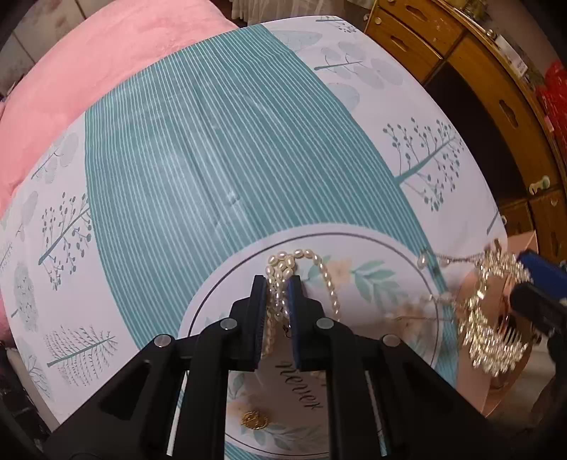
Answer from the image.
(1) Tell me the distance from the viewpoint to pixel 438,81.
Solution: 481 mm
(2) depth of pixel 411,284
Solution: 134 mm
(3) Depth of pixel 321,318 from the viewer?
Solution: 83 mm
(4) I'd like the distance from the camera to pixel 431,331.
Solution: 127 mm
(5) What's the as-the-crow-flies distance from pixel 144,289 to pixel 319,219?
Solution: 128 mm
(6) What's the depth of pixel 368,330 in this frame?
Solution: 126 mm
